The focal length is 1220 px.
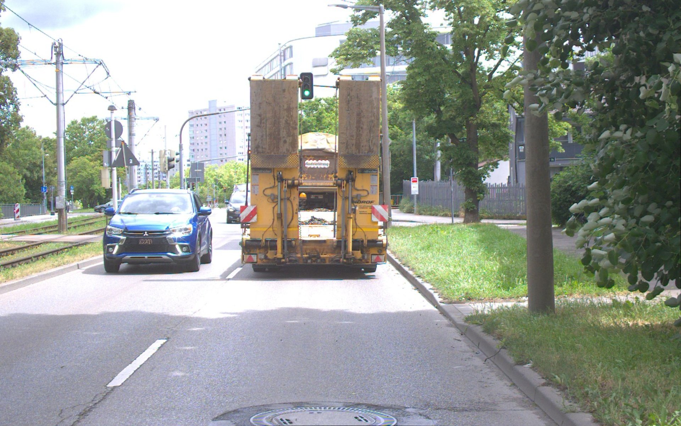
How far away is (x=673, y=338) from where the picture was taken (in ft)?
33.0

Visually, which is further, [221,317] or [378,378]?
[221,317]

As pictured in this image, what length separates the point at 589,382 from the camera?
8547 mm

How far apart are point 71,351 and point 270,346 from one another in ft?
6.37

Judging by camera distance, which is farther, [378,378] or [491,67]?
[491,67]

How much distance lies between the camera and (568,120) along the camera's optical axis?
10327 millimetres

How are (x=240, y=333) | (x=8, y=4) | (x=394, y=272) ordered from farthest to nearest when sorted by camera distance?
1. (x=8, y=4)
2. (x=394, y=272)
3. (x=240, y=333)

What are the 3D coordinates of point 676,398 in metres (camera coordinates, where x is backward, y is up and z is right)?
(-7.62, -1.18, 2.12)

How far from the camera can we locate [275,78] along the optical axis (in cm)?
2035

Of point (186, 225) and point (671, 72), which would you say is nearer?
point (671, 72)

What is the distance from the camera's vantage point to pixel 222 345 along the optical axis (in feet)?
39.6

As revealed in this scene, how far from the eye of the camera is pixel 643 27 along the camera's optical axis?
9.96 m

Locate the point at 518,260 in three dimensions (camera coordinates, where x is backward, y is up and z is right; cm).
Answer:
(-2010, -84, 298)

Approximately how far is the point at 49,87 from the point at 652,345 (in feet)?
146

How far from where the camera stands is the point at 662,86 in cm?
956

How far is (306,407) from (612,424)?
2.34m

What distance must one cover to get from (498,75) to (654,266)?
35391 mm

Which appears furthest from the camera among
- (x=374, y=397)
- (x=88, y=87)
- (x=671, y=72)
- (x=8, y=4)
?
(x=8, y=4)

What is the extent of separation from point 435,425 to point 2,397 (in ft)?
11.1

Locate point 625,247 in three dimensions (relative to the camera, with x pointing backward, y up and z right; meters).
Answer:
(-9.35, -0.29, 2.21)

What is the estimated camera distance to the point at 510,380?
32.4 feet

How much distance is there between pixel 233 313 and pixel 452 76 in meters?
32.2

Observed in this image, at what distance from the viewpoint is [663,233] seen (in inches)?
376
